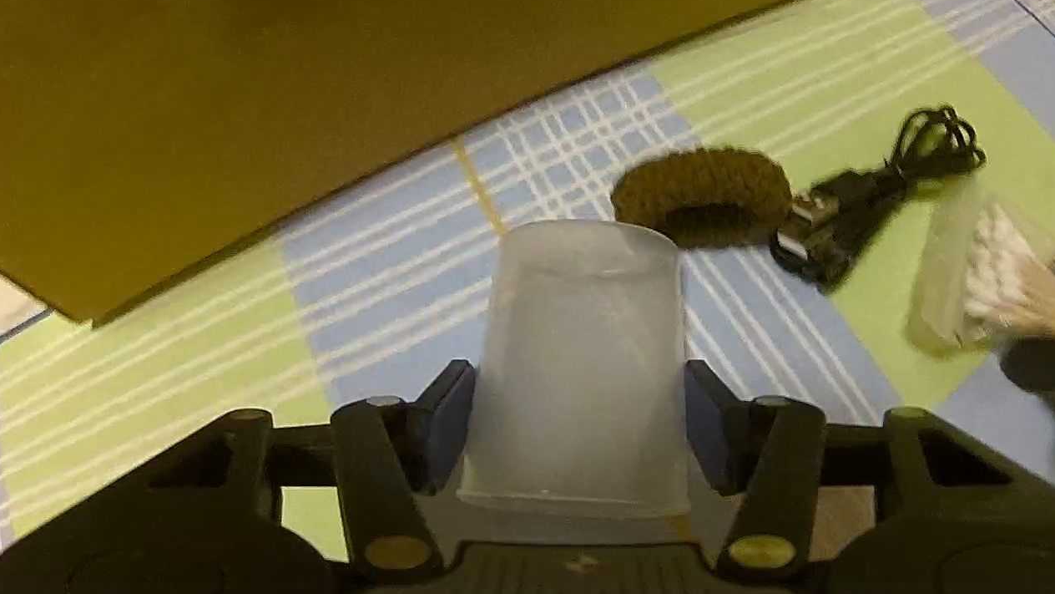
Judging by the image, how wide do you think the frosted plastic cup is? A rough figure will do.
About 46 millimeters.
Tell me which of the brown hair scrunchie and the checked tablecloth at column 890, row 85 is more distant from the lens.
The checked tablecloth.
